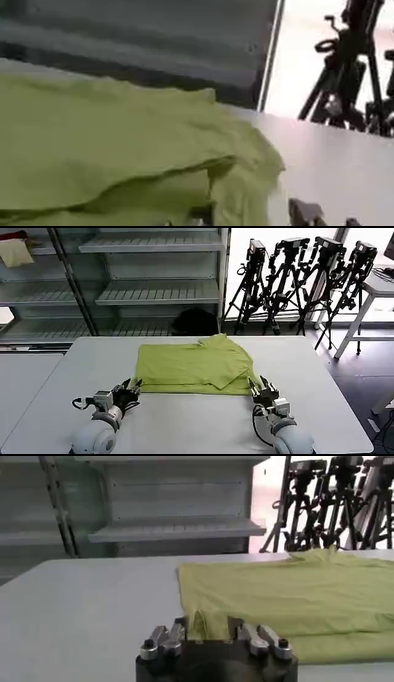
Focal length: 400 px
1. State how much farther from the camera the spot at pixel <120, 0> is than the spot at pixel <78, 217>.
46.8 inches
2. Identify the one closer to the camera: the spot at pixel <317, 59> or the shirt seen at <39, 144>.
the shirt seen at <39, 144>
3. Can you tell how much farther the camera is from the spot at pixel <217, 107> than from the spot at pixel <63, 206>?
10.1 inches
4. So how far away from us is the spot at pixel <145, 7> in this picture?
56.2 inches
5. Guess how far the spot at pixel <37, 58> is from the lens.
60.2 inches
